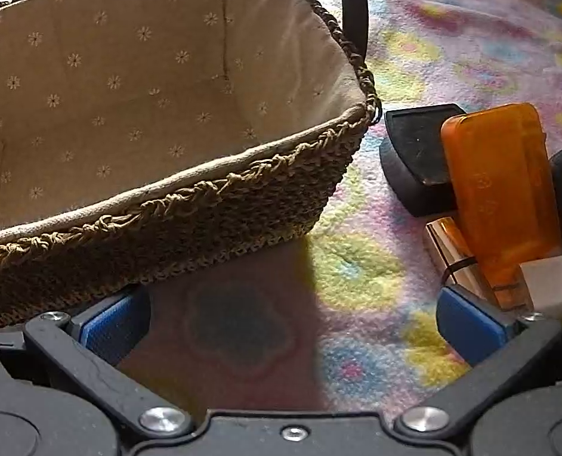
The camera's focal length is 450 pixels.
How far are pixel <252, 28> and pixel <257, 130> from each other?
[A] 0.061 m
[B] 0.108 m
A

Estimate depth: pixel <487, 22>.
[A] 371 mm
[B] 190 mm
A

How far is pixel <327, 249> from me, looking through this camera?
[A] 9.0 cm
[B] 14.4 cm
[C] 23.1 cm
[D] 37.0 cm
C

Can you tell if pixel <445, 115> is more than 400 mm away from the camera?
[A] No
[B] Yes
A

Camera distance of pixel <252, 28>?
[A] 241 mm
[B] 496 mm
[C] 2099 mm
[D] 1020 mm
A

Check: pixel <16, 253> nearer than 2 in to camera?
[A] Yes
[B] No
B

